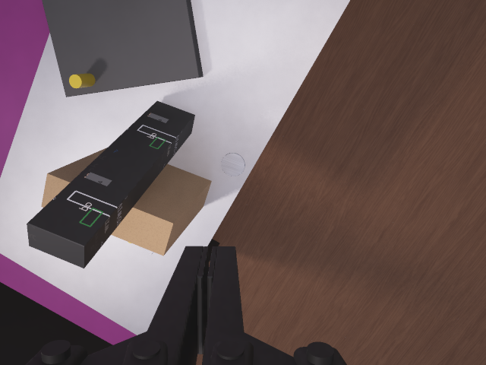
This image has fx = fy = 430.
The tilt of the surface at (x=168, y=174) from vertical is 0°.
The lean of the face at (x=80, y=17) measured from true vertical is 90°.
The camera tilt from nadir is 20°.
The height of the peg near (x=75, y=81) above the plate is 3 cm.
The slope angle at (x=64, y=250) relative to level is 19°.
